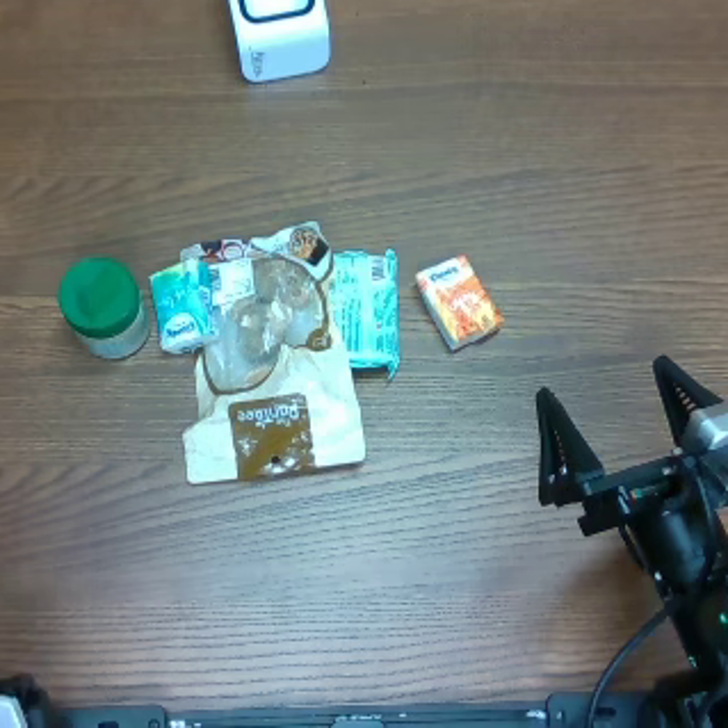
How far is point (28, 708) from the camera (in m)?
0.69
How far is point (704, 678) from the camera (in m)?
0.70
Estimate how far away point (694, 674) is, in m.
0.71
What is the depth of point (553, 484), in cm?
72.1
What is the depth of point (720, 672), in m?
0.70
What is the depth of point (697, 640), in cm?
66.2
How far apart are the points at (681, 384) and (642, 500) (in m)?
0.11
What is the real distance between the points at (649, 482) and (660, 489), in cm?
0.9
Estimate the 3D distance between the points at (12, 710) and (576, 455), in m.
0.40
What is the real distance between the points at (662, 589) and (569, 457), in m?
0.11
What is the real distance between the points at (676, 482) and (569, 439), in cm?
7.3
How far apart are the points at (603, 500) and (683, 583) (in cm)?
7.1
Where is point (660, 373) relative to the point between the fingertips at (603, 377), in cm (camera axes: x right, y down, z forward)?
4.6, -0.3, 1.3
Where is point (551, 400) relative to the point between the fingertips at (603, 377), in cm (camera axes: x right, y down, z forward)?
-4.4, 1.4, -2.6
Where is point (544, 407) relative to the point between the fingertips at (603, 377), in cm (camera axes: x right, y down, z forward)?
-4.6, 2.0, -1.7
